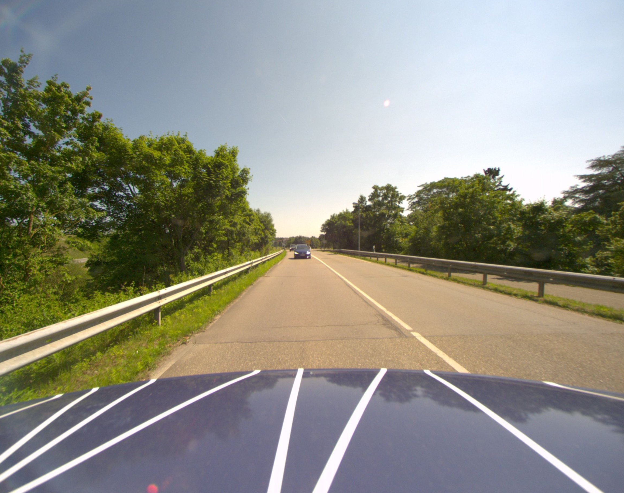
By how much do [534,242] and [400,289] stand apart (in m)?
9.92

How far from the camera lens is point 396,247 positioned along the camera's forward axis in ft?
114

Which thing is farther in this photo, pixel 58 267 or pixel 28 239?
pixel 58 267

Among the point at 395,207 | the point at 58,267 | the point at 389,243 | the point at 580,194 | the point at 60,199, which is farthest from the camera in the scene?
the point at 580,194

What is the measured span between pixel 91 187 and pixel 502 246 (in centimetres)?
2238

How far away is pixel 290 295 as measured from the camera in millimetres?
7988

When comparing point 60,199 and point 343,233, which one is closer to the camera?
point 60,199

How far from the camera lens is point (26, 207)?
5347mm

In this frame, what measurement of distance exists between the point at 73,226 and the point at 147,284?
617 centimetres

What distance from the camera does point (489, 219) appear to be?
53.0 ft

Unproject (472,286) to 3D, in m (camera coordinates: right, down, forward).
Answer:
(5.52, 1.39, 8.73)

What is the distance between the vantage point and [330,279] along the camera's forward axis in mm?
11097

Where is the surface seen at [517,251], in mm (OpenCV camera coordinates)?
(10980, 257, 13672)

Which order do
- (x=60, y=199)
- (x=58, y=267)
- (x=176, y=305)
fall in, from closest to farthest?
1. (x=176, y=305)
2. (x=60, y=199)
3. (x=58, y=267)

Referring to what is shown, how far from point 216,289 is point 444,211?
17.6 metres

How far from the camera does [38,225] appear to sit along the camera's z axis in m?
6.91

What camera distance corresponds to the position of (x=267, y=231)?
49197 mm

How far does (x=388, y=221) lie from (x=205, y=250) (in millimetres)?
25499

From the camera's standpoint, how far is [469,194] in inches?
669

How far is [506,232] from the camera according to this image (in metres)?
15.3

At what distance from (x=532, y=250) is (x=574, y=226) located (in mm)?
1868

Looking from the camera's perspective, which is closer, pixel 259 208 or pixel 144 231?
pixel 144 231

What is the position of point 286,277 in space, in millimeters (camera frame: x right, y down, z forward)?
(-1296, 1554, 12073)
